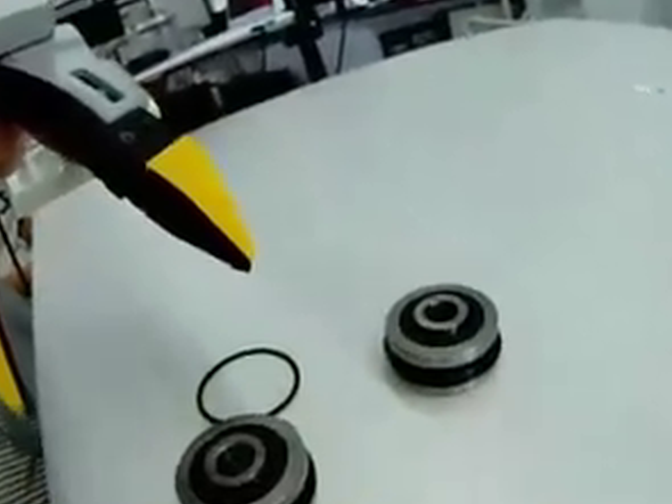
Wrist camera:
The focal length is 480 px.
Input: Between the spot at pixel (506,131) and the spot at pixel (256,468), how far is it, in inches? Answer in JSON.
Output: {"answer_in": 13.4}
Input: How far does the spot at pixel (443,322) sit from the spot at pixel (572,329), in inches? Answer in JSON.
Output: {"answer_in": 2.3}
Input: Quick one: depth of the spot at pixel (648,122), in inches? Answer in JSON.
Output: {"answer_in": 13.7}
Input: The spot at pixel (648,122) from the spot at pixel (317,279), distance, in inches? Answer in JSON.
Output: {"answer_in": 13.0}
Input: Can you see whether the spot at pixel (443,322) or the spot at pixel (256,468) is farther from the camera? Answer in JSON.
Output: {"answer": "spot at pixel (443,322)"}
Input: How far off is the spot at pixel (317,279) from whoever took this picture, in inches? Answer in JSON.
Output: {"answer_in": 9.7}
